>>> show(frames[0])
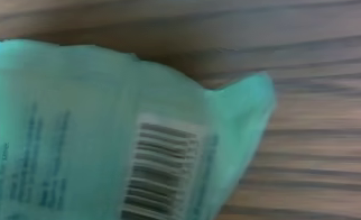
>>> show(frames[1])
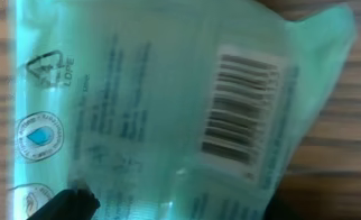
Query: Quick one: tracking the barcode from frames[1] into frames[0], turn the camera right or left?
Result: Left.
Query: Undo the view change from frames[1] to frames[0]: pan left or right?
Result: Left.
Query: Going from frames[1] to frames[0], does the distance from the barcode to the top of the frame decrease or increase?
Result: Increase.
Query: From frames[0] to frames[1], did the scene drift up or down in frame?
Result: Up.
